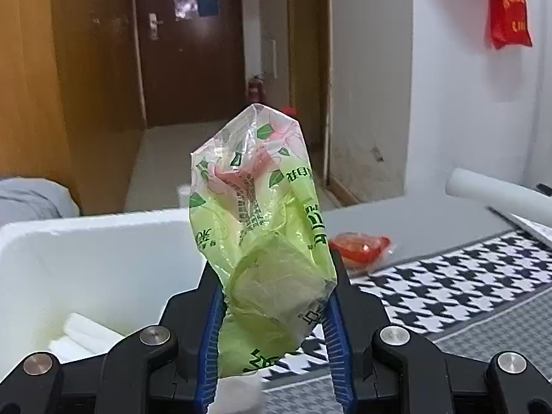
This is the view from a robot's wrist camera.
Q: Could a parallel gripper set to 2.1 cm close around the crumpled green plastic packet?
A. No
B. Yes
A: A.
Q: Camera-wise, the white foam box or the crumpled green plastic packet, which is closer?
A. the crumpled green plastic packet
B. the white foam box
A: A.
